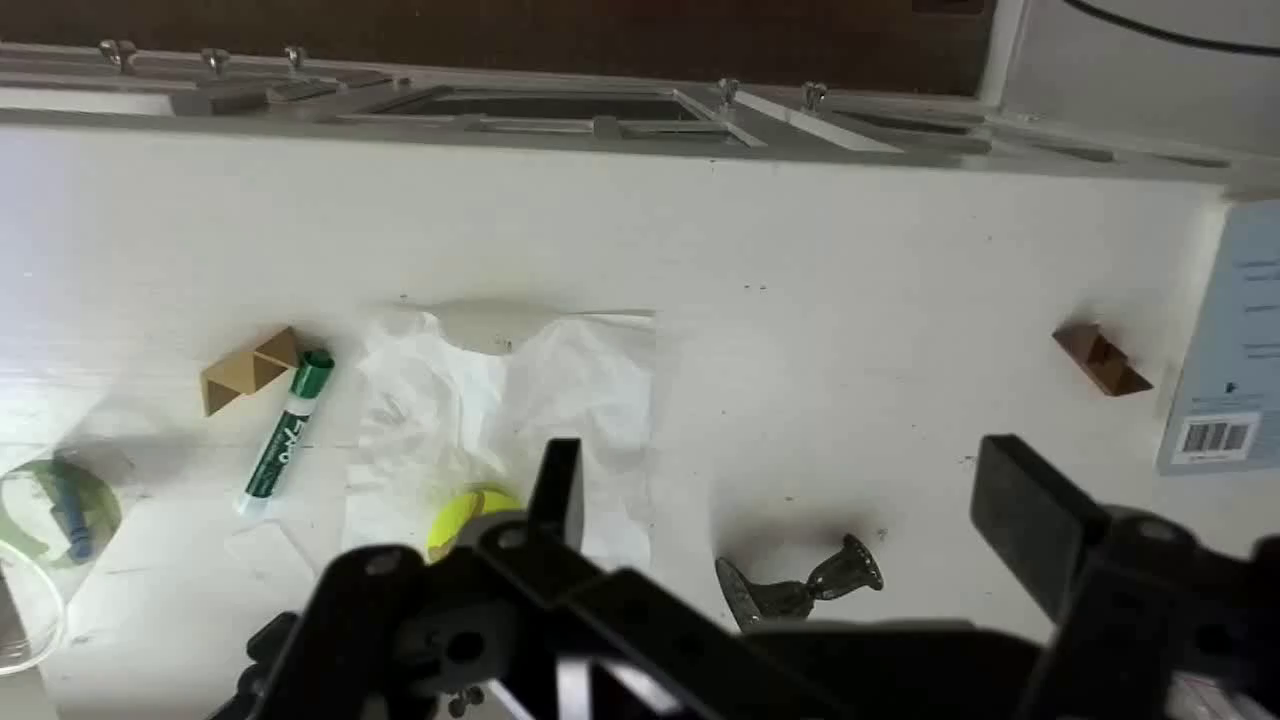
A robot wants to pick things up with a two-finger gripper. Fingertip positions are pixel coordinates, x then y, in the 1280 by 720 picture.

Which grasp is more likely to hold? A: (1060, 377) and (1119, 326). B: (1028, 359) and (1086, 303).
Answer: A

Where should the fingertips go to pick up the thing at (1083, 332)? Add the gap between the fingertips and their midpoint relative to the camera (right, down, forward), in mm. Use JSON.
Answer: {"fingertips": [[1070, 386], [1128, 337]], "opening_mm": 43, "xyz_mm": [280, -2, 454]}

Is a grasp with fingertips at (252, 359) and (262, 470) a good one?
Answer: No

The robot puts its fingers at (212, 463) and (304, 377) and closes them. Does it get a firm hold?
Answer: No

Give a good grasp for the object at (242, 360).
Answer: [[193, 389], [319, 442]]

